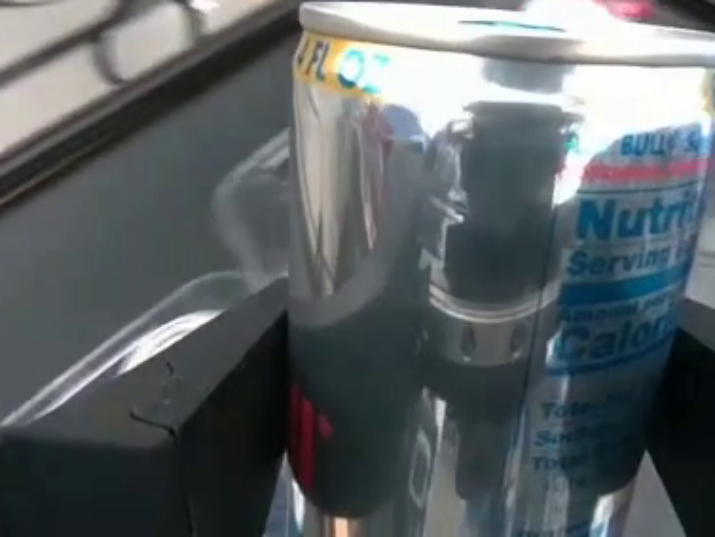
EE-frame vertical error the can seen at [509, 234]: up 29 millimetres
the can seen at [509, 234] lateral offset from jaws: right 2 millimetres
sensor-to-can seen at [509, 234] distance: 67 millimetres
